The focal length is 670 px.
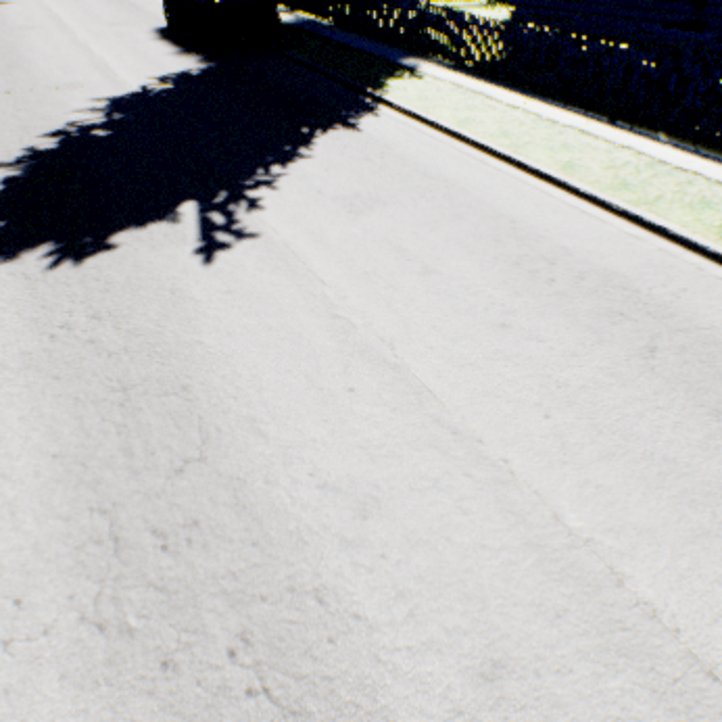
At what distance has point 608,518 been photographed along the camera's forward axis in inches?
180

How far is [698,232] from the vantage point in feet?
26.9

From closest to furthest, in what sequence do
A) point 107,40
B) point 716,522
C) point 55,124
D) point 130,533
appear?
point 130,533, point 716,522, point 55,124, point 107,40

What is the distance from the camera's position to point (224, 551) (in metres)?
4.21

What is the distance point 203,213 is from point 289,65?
9348 mm

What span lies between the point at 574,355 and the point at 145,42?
16607 mm

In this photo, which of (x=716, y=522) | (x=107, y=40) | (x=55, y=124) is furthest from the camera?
(x=107, y=40)

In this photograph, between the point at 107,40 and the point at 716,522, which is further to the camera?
the point at 107,40

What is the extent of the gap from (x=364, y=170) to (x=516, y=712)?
792 centimetres

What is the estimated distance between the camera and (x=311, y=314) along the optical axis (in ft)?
21.3

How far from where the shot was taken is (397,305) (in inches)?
263

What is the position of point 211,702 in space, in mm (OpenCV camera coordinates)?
(-750, 1683, 3488)

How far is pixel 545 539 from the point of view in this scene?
14.5ft

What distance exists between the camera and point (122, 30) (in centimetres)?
1923

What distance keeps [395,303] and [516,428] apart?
201 cm

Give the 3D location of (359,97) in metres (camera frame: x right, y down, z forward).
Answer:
(-0.03, -5.59, 13.58)

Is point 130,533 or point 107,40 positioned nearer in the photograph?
point 130,533

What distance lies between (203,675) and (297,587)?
69 cm

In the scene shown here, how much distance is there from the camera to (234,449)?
492 centimetres

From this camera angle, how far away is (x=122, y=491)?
4560mm

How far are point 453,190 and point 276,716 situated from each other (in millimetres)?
7416

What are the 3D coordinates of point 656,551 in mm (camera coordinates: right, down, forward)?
(1843, 1170, 4369)

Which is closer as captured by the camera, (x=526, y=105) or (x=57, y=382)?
(x=57, y=382)
